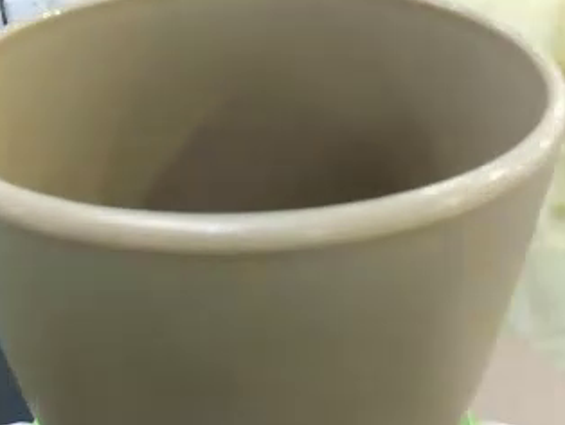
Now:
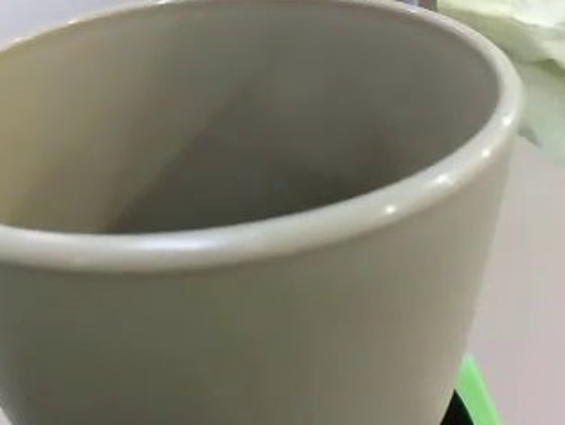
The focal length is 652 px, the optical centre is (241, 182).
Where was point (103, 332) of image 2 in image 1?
on the gripper
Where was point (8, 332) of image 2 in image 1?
on the gripper
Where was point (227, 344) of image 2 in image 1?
on the gripper
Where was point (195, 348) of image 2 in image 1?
on the gripper
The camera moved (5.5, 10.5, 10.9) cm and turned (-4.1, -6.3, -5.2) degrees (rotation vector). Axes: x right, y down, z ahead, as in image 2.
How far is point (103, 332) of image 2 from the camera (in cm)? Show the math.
In image 1: it moves with the camera, so can't triangulate
Depth by eye ≈ 6.1 cm
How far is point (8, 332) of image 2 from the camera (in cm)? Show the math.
In image 1: it moves with the camera, so can't triangulate
Depth by eye ≈ 6.5 cm
